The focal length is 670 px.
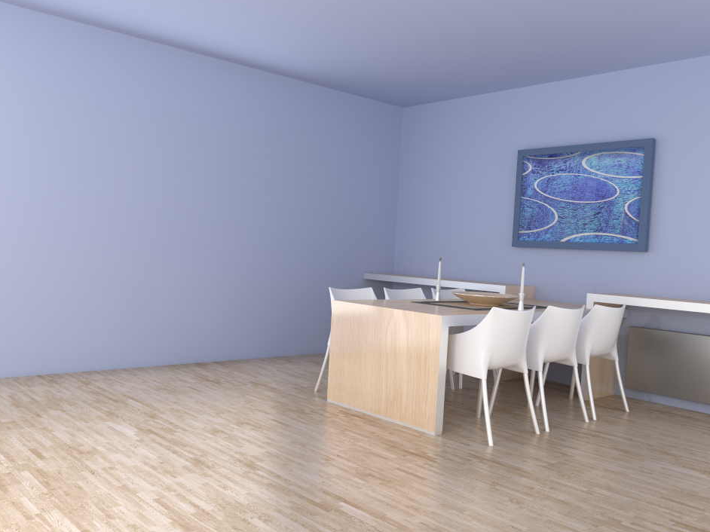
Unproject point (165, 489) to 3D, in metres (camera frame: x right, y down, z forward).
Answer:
(-0.82, 0.96, 2.85)

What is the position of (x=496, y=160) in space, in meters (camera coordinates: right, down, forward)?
(1.37, -1.03, 6.54)

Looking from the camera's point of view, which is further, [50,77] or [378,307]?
[50,77]

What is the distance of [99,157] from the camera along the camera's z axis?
5243mm

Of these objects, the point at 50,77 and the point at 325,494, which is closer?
the point at 325,494

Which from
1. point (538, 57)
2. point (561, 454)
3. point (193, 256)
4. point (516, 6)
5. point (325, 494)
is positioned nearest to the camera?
point (325, 494)

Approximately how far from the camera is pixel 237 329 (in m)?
6.19

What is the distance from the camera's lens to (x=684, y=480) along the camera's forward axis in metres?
3.41

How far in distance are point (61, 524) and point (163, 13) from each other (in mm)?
3640

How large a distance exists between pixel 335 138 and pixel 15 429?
14.0 feet

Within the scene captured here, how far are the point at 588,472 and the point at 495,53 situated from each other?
335 centimetres

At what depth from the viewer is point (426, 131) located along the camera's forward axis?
7227 mm

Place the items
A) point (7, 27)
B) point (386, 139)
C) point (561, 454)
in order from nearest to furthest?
point (561, 454) → point (7, 27) → point (386, 139)

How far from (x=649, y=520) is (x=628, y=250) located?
3.05 metres

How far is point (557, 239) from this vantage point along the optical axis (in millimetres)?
5947

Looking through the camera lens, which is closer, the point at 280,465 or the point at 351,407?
the point at 280,465

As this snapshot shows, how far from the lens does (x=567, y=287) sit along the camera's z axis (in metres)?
5.94

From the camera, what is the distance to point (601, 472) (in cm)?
345

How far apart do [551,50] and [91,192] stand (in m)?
3.74

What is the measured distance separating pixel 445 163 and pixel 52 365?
13.8 ft

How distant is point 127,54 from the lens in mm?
5349

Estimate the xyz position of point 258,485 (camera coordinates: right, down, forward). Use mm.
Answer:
(-433, 981, 2966)

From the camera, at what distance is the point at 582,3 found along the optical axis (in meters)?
4.23
